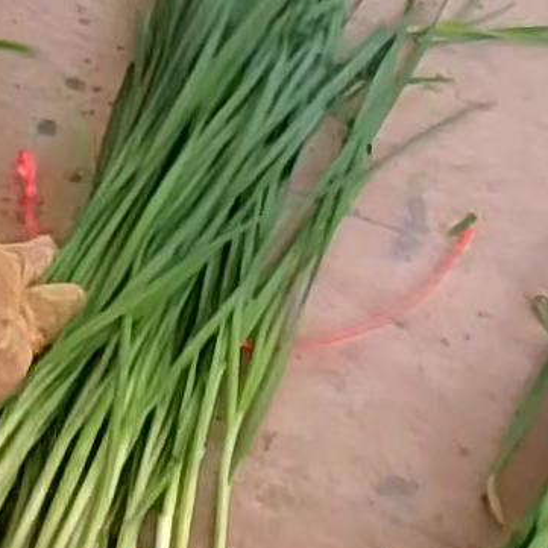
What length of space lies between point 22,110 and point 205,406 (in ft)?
0.726

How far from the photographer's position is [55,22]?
57.9 cm

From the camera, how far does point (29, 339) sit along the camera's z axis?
38.8cm

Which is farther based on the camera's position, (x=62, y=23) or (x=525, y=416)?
(x=62, y=23)

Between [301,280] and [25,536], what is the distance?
0.577ft

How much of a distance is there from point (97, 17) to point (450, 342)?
30.0 cm

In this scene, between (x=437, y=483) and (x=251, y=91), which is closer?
(x=437, y=483)

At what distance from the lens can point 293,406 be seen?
0.445 m

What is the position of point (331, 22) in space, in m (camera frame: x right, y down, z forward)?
(0.035, -0.151, 0.555)

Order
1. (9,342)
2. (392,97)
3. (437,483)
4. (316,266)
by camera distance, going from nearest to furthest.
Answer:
1. (9,342)
2. (437,483)
3. (316,266)
4. (392,97)

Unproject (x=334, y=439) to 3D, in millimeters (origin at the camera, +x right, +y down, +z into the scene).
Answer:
(27, 74, 436)

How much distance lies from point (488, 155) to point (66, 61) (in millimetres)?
256

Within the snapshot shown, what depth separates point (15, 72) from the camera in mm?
554

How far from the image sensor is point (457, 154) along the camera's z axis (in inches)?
21.13

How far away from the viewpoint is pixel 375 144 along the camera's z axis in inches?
21.03

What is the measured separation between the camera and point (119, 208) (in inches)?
17.69

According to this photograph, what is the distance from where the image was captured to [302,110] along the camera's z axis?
0.513 m

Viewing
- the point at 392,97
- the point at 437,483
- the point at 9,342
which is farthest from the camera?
the point at 392,97

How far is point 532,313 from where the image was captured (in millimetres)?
478

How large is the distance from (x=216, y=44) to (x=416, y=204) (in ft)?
0.455

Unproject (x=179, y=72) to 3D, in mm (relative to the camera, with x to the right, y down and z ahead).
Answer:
(-50, -107, 494)

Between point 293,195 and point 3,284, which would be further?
point 293,195

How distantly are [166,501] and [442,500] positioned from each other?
0.120m
